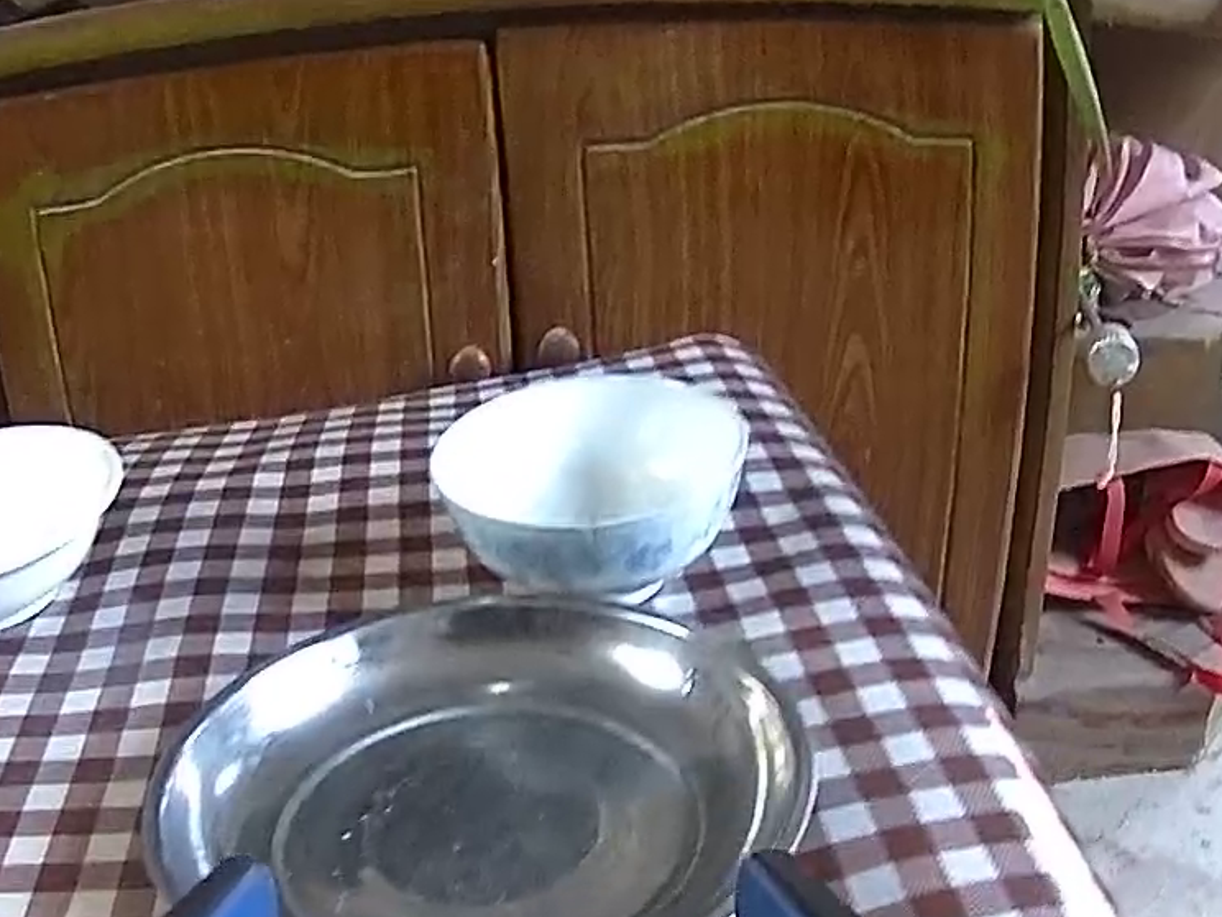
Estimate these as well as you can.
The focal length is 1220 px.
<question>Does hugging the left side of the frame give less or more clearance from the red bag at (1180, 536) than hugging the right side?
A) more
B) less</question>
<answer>A</answer>
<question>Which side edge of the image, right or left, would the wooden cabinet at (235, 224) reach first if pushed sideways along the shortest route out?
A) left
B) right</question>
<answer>A</answer>
